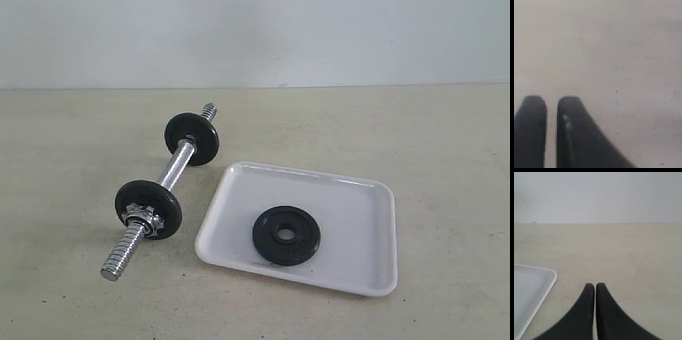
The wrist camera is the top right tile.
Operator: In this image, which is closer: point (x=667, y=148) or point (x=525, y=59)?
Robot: point (x=667, y=148)
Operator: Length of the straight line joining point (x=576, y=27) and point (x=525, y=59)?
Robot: 7.9 cm
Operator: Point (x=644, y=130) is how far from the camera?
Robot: 35.9 cm
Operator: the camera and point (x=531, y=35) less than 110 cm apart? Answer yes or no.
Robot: yes
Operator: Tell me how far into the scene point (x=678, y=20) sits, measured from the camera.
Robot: 48.7 cm
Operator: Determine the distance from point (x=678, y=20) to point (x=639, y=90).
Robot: 13.2 cm
